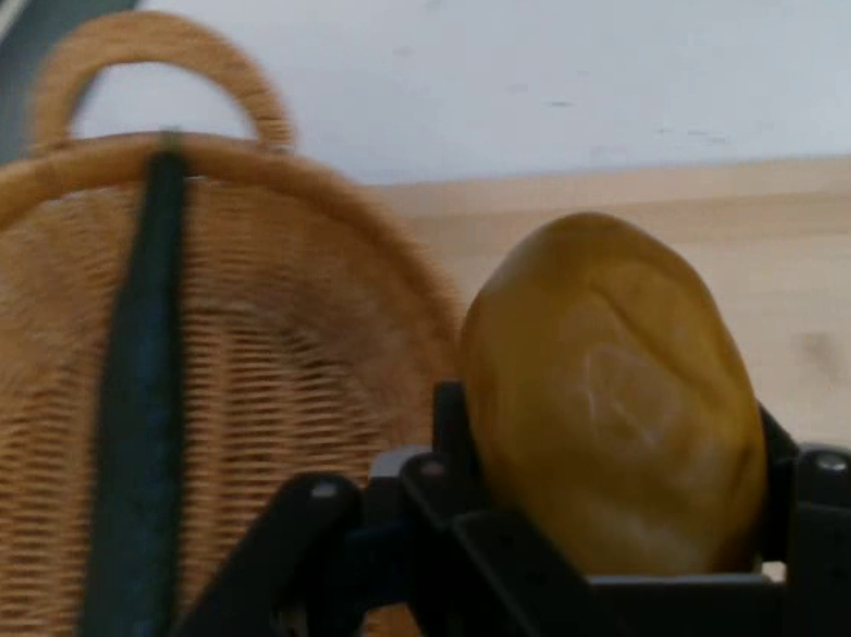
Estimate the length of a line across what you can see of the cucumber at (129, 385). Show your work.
True size ≈ 3.1 cm
Endpoints: (100, 383), (183, 391)
Apparent size = sqrt((183 - 100)^2 + (391 - 383)^2) = 83 px
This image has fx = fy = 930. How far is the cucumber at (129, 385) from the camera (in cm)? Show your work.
Depth = focal length * true size / apparent size = 930 * 3.1 / 83 = 34.7 cm
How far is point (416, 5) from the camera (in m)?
0.538
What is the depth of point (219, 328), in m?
0.412
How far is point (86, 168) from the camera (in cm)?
38.3
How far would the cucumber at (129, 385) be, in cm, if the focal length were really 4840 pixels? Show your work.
Depth = focal length * true size / apparent size = 4840 * 3.1 / 83 = 180.8 cm
